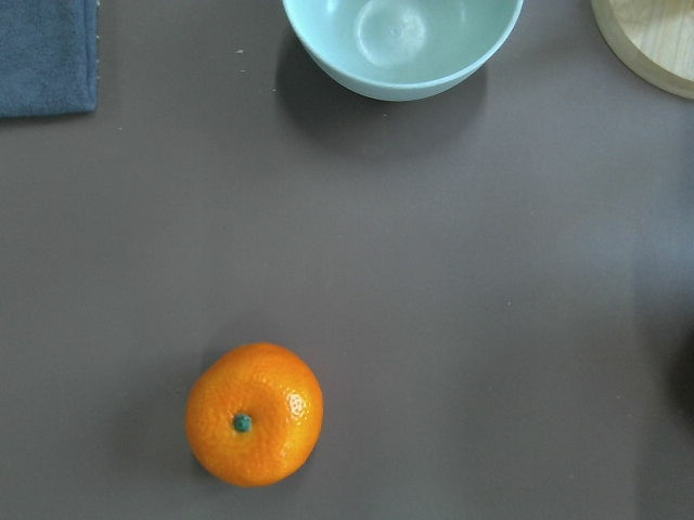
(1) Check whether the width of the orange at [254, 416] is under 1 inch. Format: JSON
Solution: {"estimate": false}
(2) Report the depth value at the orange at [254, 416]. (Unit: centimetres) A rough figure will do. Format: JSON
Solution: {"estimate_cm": 25}
